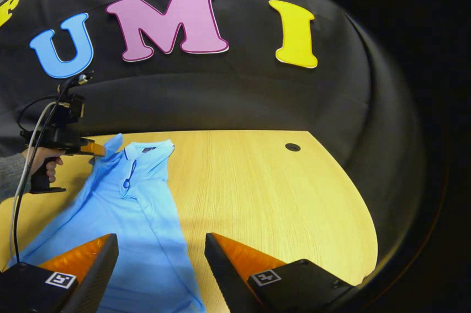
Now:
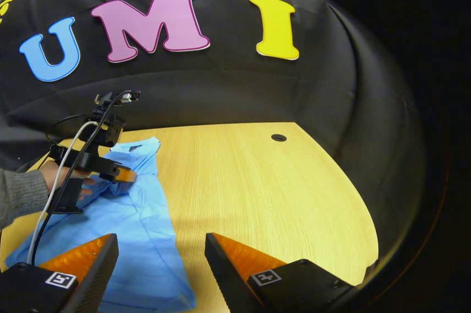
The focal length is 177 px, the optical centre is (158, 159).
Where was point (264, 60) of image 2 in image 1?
[282, 67]
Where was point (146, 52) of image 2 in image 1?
[162, 52]
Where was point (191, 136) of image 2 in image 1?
[206, 141]
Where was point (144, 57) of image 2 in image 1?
[160, 57]
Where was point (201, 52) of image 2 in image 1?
[219, 55]
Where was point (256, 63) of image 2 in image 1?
[274, 70]
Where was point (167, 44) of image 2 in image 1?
[184, 46]
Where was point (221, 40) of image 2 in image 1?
[240, 44]
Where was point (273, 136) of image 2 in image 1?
[287, 145]
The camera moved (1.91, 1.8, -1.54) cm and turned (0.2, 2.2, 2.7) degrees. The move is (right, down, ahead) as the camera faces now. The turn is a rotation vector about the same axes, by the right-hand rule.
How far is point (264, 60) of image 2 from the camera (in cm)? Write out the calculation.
Same point in image 1: (282, 67)
Lens distortion: too large to triangulate
Estimated depth ≈ 42.0 cm
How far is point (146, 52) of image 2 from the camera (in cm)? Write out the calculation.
Same point in image 1: (162, 52)
Lens distortion: too large to triangulate
Estimated depth ≈ 47.0 cm
